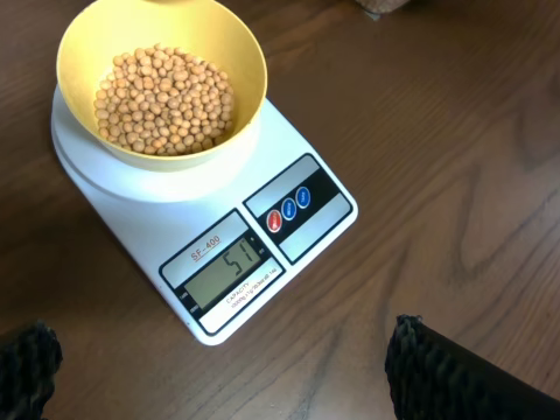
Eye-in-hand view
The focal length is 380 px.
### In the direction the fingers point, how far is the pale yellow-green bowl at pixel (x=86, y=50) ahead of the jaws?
17.9 centimetres ahead.

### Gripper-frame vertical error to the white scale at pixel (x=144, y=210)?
It's 3.8 centimetres down in the gripper's frame.

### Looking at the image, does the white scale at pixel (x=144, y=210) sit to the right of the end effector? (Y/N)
N

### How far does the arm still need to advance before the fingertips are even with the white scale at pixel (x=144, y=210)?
Still 15.5 centimetres.

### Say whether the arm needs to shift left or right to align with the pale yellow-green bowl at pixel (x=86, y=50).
Left, I think.

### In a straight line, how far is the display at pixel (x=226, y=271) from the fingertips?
The gap is 15.5 centimetres.

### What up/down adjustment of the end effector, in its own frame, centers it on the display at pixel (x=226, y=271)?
Move 7.3 centimetres down.

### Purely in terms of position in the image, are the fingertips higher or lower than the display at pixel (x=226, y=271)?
The fingertips are lower in the image.

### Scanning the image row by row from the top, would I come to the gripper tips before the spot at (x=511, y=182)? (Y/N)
N.

